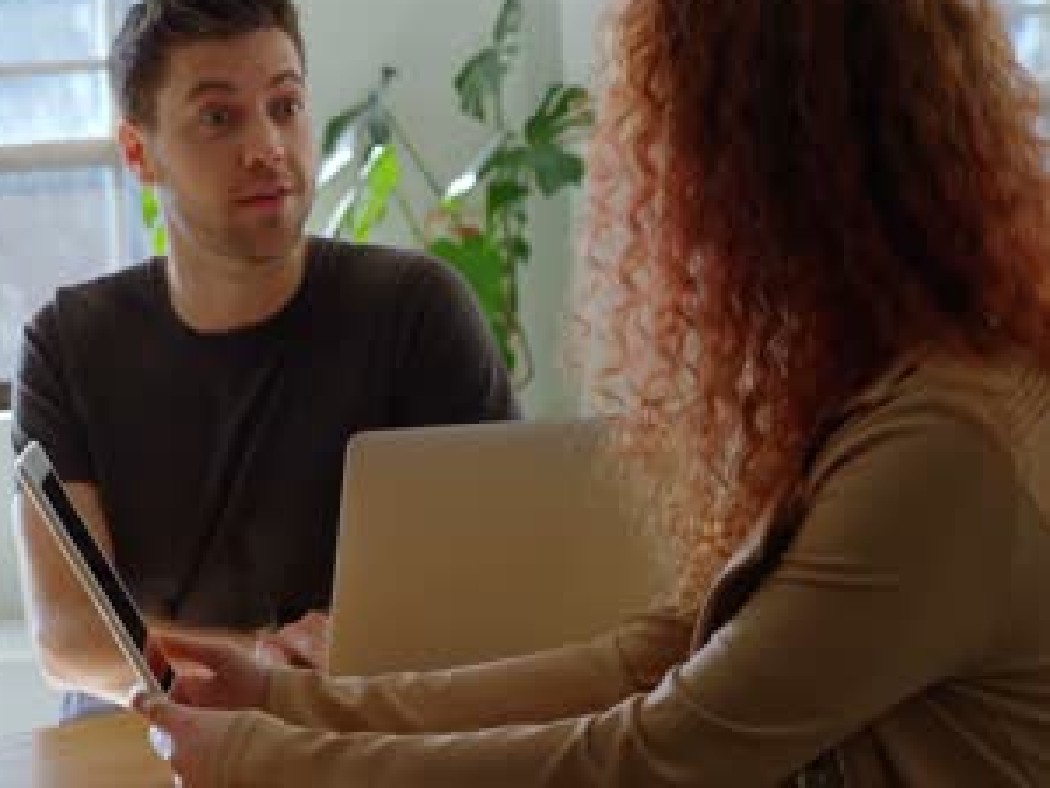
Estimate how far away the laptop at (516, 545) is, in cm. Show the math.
Edges: (337, 545), (661, 547)
True span ≈ 28.2 cm
Apparent span = √((661 − 337)² + (547 − 545)²) = 324 px
Focal length ≈ 2380 px
Distance from the camera = focal length × true span / apparent span = 2380 × 28.2 / 324 = 207.1 cm
